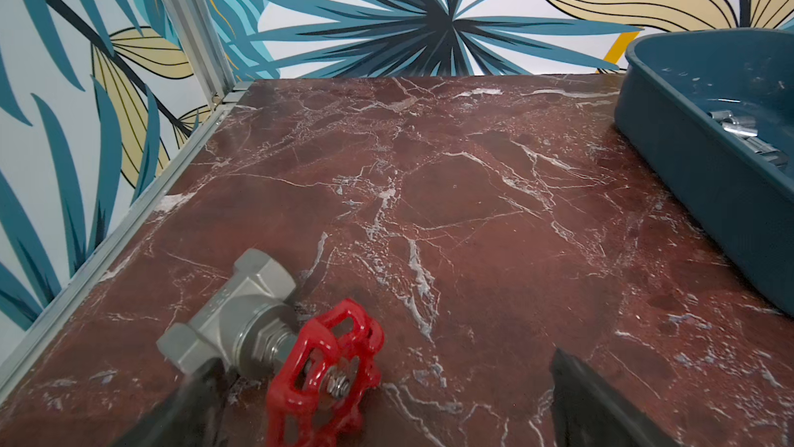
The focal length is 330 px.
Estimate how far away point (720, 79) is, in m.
0.313
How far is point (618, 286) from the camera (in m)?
0.203
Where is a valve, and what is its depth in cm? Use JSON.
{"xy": [245, 329], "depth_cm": 15.6}
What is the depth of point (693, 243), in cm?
22.2
